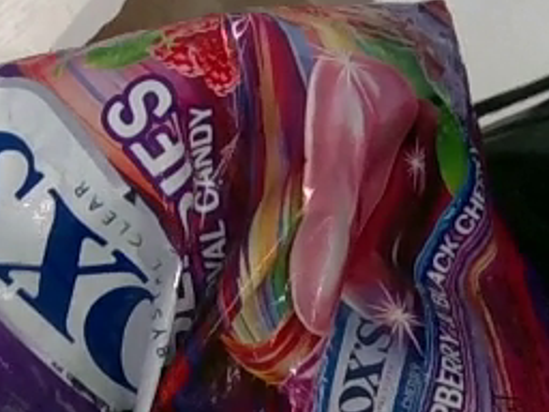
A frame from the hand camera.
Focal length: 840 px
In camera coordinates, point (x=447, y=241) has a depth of 6.1 inches.
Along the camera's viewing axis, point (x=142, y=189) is 5.1 inches out.
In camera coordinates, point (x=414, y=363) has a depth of 5.7 inches.
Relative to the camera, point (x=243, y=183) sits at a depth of 5.3 inches.
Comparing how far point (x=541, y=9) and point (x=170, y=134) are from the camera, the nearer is point (x=170, y=134).
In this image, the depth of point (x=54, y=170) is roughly 5.1 inches.
